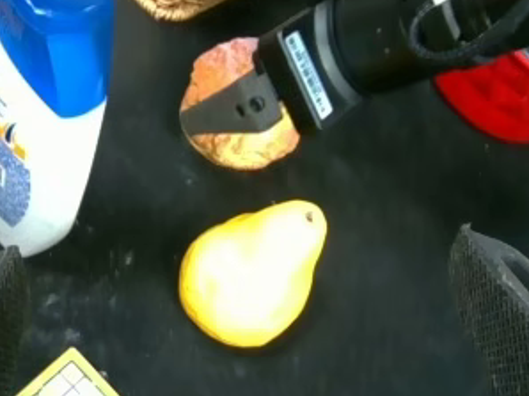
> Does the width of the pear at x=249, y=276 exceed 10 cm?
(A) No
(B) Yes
A
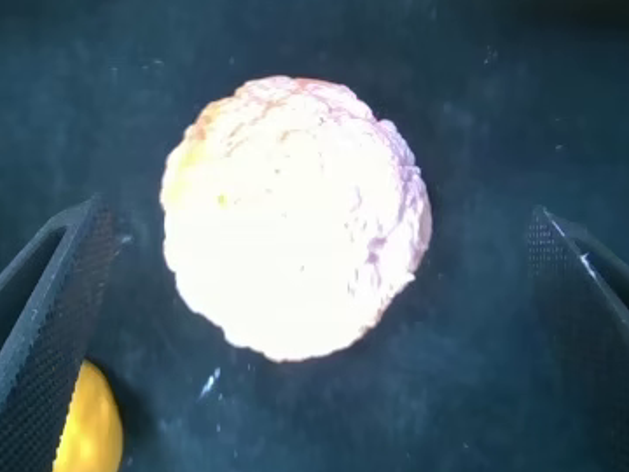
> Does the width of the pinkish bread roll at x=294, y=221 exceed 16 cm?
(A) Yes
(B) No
B
